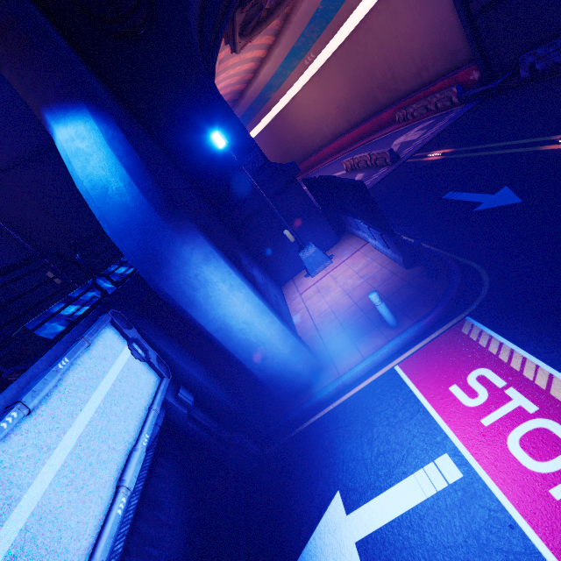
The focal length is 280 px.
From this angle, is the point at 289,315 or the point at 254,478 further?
the point at 289,315

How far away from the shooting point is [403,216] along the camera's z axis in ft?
35.7

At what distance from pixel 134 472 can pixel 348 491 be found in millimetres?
3484

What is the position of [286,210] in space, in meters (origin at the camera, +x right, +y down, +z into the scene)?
(0.24, -2.93, 11.78)

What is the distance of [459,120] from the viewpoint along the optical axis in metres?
14.8

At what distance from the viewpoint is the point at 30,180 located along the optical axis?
941 cm

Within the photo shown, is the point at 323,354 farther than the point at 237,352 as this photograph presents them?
Yes

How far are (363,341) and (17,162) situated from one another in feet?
40.3

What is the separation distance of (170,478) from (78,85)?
8.42 m

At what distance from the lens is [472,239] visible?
7441mm

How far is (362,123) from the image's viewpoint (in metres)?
27.7

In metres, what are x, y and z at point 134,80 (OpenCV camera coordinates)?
(-5.18, -7.11, 9.96)

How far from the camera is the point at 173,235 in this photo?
18.0 ft

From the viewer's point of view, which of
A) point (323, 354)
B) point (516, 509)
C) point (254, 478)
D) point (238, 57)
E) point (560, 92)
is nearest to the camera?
point (516, 509)

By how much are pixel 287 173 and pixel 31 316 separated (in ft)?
36.5

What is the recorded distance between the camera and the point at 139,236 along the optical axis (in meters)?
5.53

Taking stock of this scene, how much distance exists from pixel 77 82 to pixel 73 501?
7.98 m

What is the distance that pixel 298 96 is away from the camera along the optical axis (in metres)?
30.7

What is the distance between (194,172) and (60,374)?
9765mm

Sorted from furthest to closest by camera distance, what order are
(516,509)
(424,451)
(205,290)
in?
(205,290) > (424,451) > (516,509)

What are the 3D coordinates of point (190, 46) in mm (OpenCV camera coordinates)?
(-3151, -8191, 9836)
